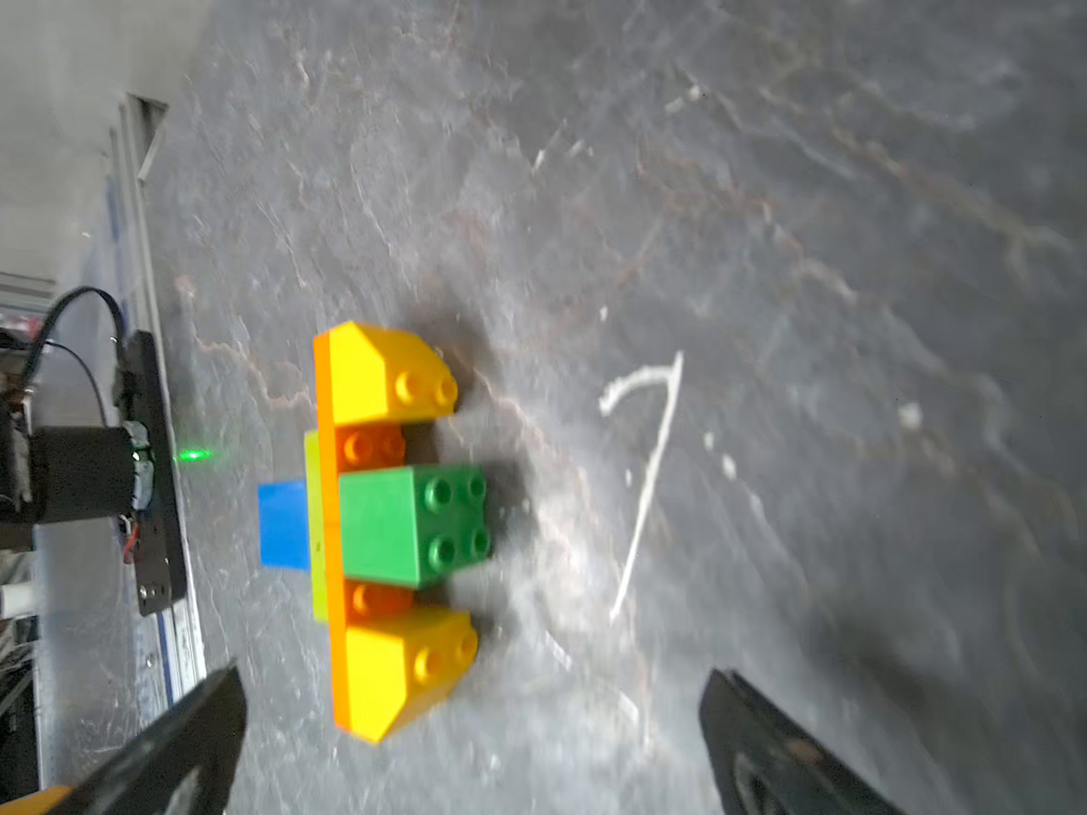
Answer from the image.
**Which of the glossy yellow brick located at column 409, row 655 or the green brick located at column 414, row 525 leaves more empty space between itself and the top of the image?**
the glossy yellow brick

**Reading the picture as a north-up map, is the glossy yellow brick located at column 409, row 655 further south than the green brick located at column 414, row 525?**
yes

